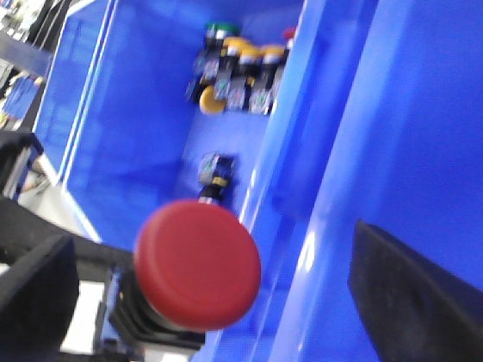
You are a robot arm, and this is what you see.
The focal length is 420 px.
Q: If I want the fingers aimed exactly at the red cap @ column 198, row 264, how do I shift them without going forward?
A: left 0.2 inches, down 0.2 inches
